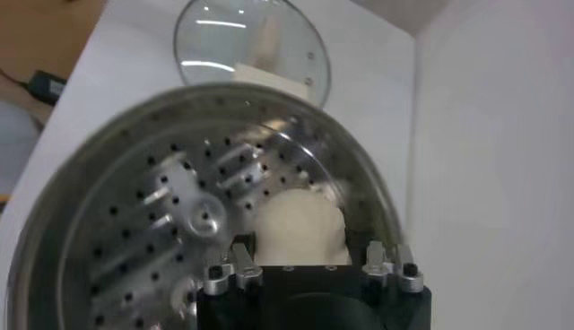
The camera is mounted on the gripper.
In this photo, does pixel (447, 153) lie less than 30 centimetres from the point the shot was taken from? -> No.
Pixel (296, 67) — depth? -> 54.6 centimetres.
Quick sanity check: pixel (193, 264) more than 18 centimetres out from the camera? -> Yes.
